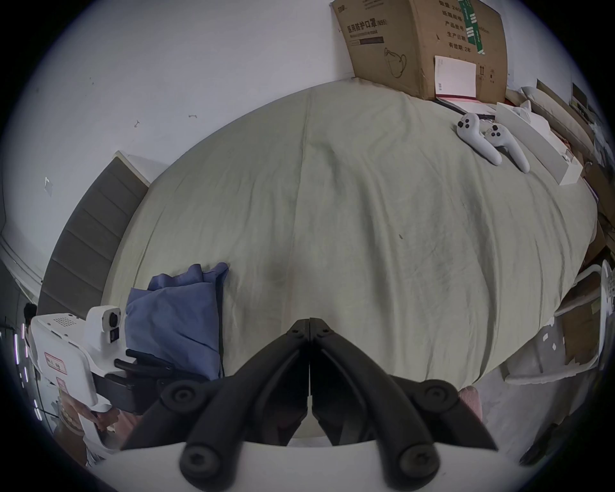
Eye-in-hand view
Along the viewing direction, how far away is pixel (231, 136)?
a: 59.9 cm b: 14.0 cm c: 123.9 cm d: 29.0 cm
a
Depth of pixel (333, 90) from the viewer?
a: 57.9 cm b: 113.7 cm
a
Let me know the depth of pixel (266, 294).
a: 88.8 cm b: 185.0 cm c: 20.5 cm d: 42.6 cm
c
